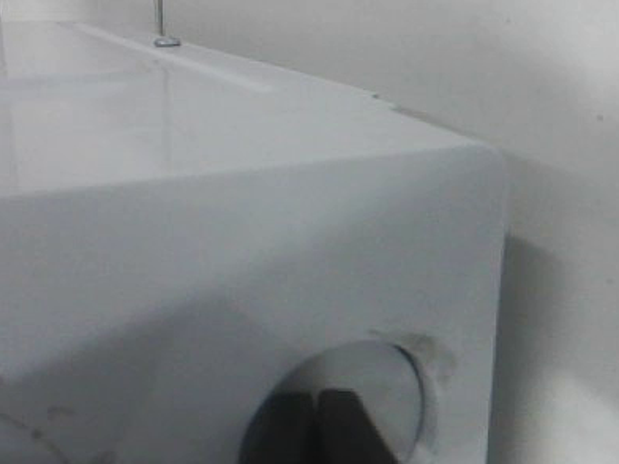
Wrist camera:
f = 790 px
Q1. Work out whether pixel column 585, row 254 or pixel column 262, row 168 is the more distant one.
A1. pixel column 585, row 254

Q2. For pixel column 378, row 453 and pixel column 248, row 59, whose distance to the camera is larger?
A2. pixel column 248, row 59

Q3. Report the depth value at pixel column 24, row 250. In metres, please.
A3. 0.090

